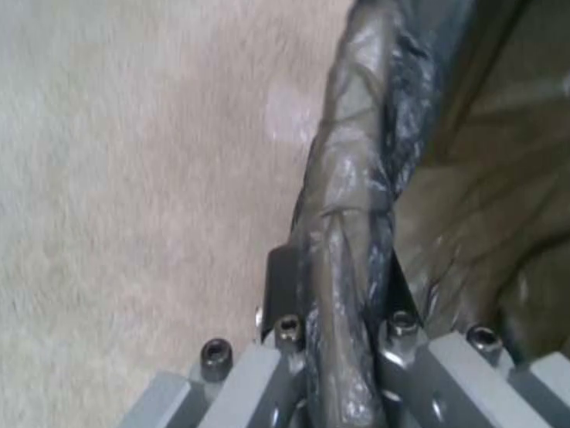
So how far away from us is point x=391, y=152 in this picture (millimetres)?

About 138 mm.

Point x=336, y=2 is how far from the camera (millimetres)?

About 408 mm.

Point x=367, y=181 closer than 53 mm to the lens? Reply YES or NO.

NO.

How far does point x=225, y=272 lie from the point of view of this shot (millimetres)?

About 308 mm.

depth from camera for point x=220, y=269
I need it in millimetres.

About 308 mm.

How far back from the lens is point x=229, y=330 (millimetres)?

About 296 mm.

Please report the distance between the lens and point x=183, y=221. I need it in millimetres.

About 313 mm.

Taking depth into account, what's the distance between point x=183, y=221 and point x=367, y=181 (millimetres)?

About 219 mm.

